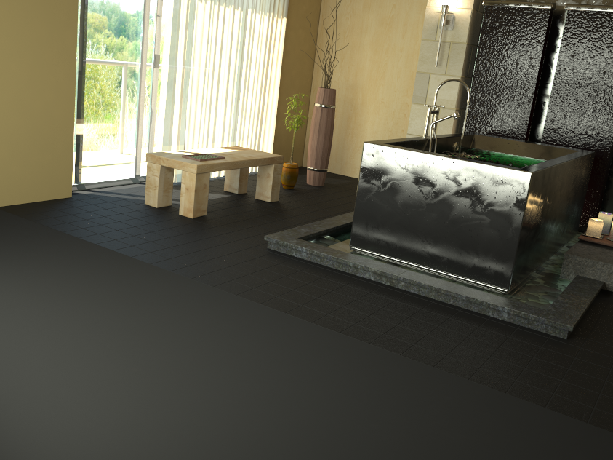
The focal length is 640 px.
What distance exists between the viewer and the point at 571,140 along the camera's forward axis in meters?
5.73

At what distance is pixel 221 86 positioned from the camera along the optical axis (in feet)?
19.7

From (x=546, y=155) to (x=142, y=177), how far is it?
3493 millimetres

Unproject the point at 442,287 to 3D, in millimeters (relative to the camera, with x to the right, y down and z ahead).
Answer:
(755, 317, 3611)

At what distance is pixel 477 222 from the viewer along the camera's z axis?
12.6 ft

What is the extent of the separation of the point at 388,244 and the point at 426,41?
2.93 metres

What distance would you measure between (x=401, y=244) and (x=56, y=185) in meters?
2.59

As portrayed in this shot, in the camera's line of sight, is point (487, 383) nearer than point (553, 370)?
Yes

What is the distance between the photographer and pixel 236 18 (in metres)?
5.96

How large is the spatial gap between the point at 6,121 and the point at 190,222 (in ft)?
4.64

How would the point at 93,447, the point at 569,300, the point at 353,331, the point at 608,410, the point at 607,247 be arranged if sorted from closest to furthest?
the point at 93,447 < the point at 608,410 < the point at 353,331 < the point at 569,300 < the point at 607,247

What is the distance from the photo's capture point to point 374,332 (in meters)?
3.09

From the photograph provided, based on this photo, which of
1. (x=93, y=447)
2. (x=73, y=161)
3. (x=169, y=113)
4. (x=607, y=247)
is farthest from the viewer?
(x=169, y=113)

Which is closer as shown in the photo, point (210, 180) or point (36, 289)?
point (36, 289)

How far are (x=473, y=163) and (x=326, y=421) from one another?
6.74 feet

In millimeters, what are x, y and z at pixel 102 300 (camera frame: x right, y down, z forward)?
(-975, 335, 3063)

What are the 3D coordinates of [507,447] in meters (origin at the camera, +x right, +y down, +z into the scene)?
(0.69, 0.75, 2.26)

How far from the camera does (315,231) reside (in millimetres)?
4453

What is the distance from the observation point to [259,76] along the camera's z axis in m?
6.46

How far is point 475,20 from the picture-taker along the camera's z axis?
613 cm

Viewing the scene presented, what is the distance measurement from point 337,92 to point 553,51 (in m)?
2.32

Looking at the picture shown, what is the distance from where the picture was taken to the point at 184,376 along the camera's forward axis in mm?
2454

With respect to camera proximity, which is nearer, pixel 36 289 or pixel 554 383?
pixel 554 383
